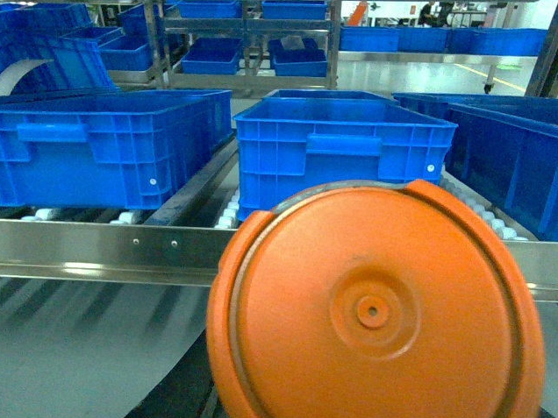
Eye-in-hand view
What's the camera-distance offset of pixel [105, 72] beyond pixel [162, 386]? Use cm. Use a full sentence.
The distance from the camera to pixel [105, 72] exceeds that to pixel [162, 386] by 125.7 centimeters.
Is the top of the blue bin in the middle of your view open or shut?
Open
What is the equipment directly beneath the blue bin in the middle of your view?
It is a roller conveyor.
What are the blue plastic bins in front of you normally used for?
Holding and moving items
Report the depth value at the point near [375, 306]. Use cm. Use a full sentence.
Judging by eye, the point near [375, 306] is 7.6 centimeters from the camera.
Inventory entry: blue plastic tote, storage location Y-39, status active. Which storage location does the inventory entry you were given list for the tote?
The entry lists storage location Y-39.
